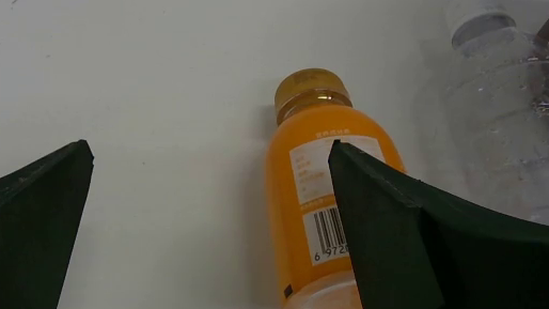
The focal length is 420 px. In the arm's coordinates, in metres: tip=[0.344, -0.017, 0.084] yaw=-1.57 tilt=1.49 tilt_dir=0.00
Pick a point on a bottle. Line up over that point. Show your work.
Bottle: pixel (314, 112)
Going straight down, the gripper lands at: (217, 230)
Error right in the image ≈ 0.045 m
Error up in the image ≈ 0.033 m
Image right, in the arm's axes = (cos(yaw), sin(yaw)) = (cos(-1.57), sin(-1.57)) = (0.001, -1.000)
Image up, in the arm's axes = (-sin(yaw), cos(yaw)) = (1.000, 0.001)
Move = error right × image right + error up × image up = 0.045 × (0.001, -1.000) + 0.033 × (1.000, 0.001) = (0.033, -0.045) m
Target = tip + move = (0.344, -0.017) + (0.033, -0.045) = (0.377, -0.062) m
Length of the move = √(0.033² + (-0.045)²) = 0.056 m
Lined up already (within 0.02 m)? 0.056 ≥ 0.02, so no
